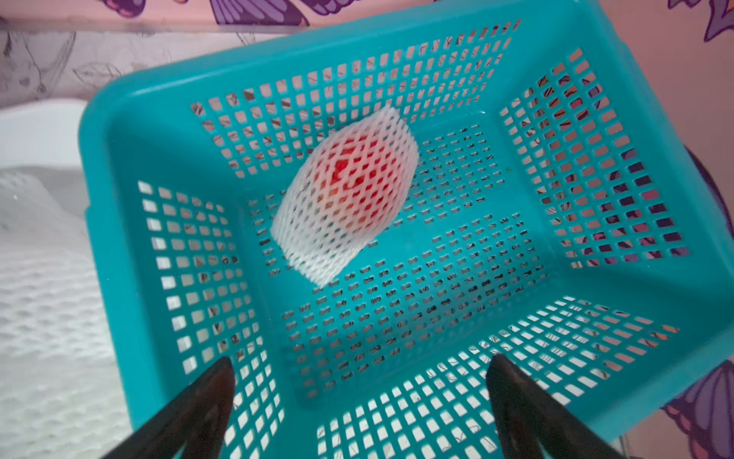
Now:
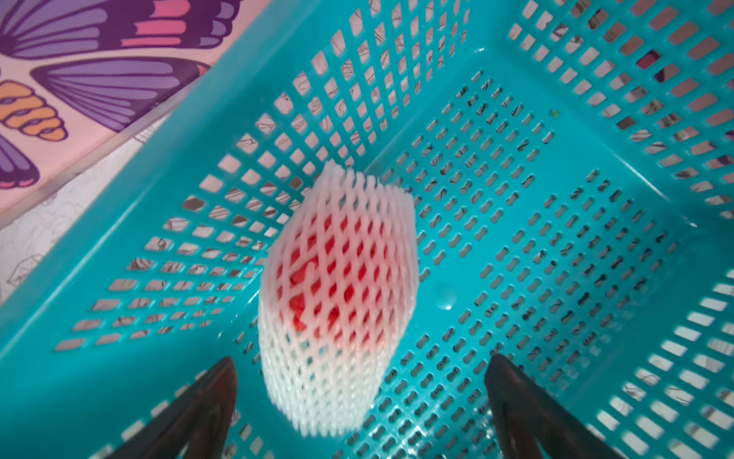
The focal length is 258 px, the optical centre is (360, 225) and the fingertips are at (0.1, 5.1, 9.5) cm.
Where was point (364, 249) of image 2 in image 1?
[389, 157]
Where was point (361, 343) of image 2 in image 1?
[364, 207]
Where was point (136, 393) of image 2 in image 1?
[190, 179]
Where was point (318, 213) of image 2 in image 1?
[371, 126]
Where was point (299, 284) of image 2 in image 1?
[347, 154]
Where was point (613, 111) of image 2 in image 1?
[542, 190]
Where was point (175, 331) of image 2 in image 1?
[227, 159]
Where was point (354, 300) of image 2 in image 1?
[373, 179]
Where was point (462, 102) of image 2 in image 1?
[461, 135]
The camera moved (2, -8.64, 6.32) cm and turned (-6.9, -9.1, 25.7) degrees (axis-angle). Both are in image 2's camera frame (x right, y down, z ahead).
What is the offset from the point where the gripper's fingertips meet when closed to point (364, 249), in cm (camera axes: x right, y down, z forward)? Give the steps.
In image 1: (389, 157)
Lens distortion: small
Corrected for the turn = (389, 157) rotated by (6.9, 9.1, -25.7) degrees = (390, 106)
Parallax in y = 106 − 249 = -143 px
Pixels from centre = 106 − 225 = -119 px
Depth = (focal length × move down − pixels from centre × move ahead) ÷ parallax = (258 × (-8.64) − (-119) × 6.32) ÷ (-143) = (-2229.12 − (-752.08)) ÷ (-143) = -1477.04 ÷ (-143) = 10.3 cm
Right of the camera = (x − centre x) × depth ÷ focal length = (364 − 360) × 10.3 ÷ 258 = 0.2 cm
Down from the camera = (y − centre y) × depth ÷ focal length = (249 − 225) × 10.3 ÷ 258 = 1.0 cm
From the fingertips = (right, down, depth) − fingertips = (0.2, 1.0, 10.3) − (0.1, 5.1, 9.5) = (0.1, -4.1, 0.8) cm
Would the fingertips close on that exact spot? no
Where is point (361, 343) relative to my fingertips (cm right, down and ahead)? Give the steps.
In image 1: (364, 207)
Lens distortion: small
Corrected for the turn = (364, 207) rotated by (6.9, 9.1, -25.7) degrees = (389, 167)
Parallax in y = 167 − 343 = -176 px
Pixels from centre = 167 − 225 = -58 px
Depth = (focal length × move down − pixels from centre × move ahead) ÷ parallax = (258 × (-8.64) − (-58) × 6.32) ÷ (-176) = (-2229.12 − (-366.56)) ÷ (-176) = -1862.56 ÷ (-176) = 10.6 cm
Right of the camera ≈ 0.0 cm
Down from the camera ≈ 4.5 cm
From the fingertips = (right, down, depth) − fingertips = (0.0, 4.5, 10.6) − (0.1, 5.1, 9.5) = (-0.1, -0.6, 1.1) cm
Would the fingertips close on that exact spot? maybe
